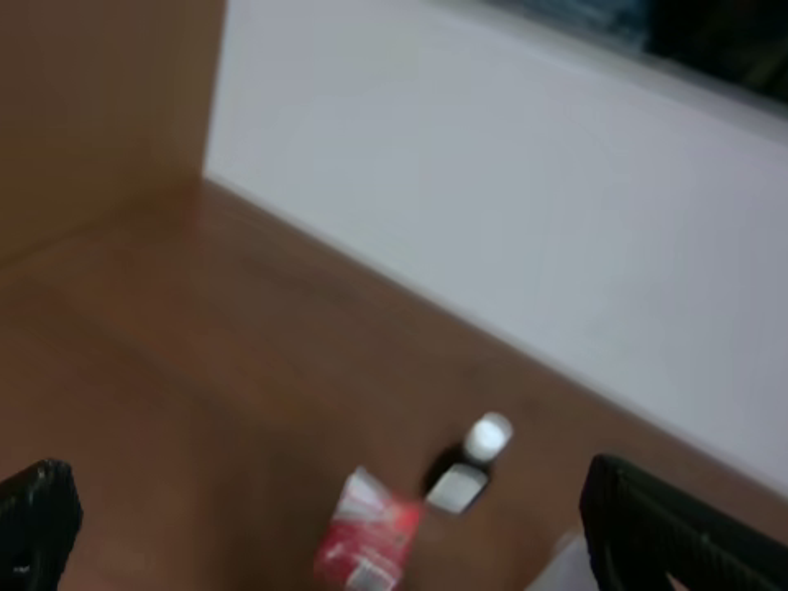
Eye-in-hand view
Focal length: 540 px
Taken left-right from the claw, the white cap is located 15.1 cm to the right.
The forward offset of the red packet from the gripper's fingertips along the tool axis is 22.8 cm.
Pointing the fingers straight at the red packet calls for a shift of 3.8 cm to the right and 30.9 cm down.
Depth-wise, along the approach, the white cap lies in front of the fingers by 29.5 cm.
